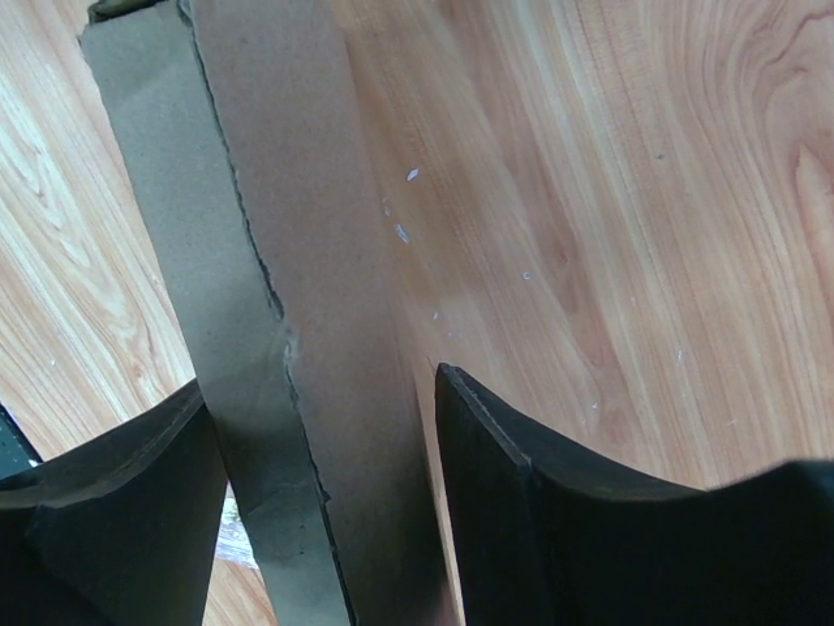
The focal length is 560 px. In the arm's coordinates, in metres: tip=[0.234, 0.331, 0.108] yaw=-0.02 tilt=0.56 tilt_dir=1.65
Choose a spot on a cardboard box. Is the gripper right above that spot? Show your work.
Cardboard box: at (224, 77)
Going straight down, the gripper lands at: (313, 377)
Gap right in the picture ≈ -0.007 m
Gap up in the picture ≈ 0.071 m
Picture right, in the arm's axes = (cos(yaw), sin(yaw)) = (cos(-0.02), sin(-0.02)) = (1.000, -0.020)
Picture up, in the arm's axes = (-sin(yaw), cos(yaw)) = (0.020, 1.000)
Move = gap right × picture right + gap up × picture up = -0.007 × (1.000, -0.020) + 0.071 × (0.020, 1.000) = (-0.006, 0.071) m
Goal = tip + move = (0.234, 0.331) + (-0.006, 0.071) = (0.228, 0.402) m
Distance to move = √((-0.006)² + 0.071²) = 0.071 m
Lined up (within 0.02 m)? 0.071 ≥ 0.02, so no
